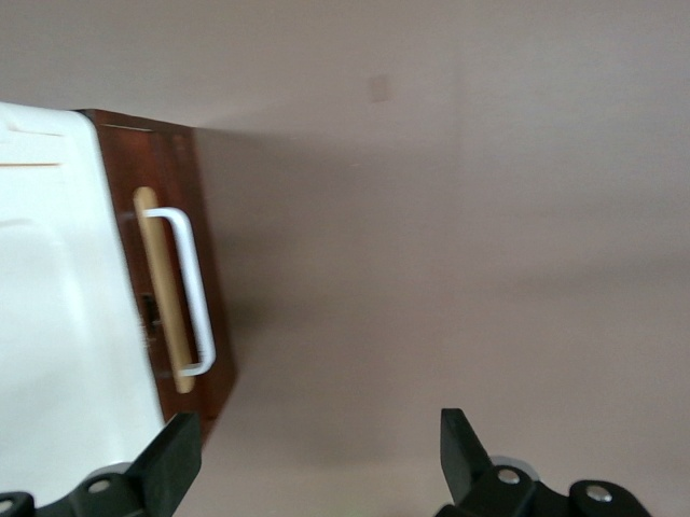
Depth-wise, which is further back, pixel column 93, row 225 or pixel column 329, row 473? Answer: pixel column 329, row 473
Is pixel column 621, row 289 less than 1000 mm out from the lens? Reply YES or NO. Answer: YES
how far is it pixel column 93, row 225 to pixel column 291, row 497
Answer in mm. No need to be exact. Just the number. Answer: 544
